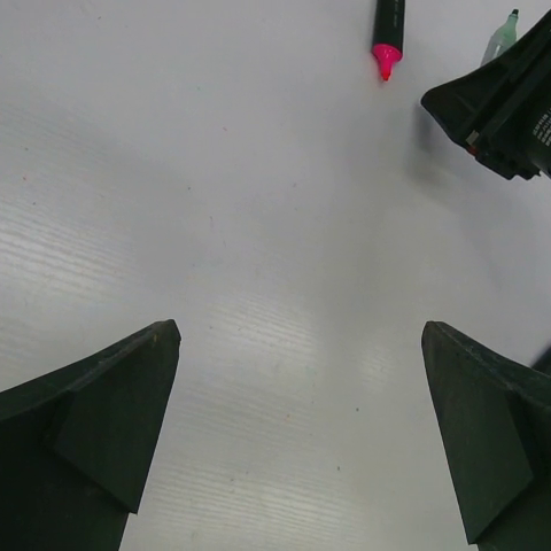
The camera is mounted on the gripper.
the pastel green pen at pixel <499, 39> ahead of fingertips along the tool axis: 0.282 metres
left or right from the gripper to the pastel green pen at pixel <499, 39>: right
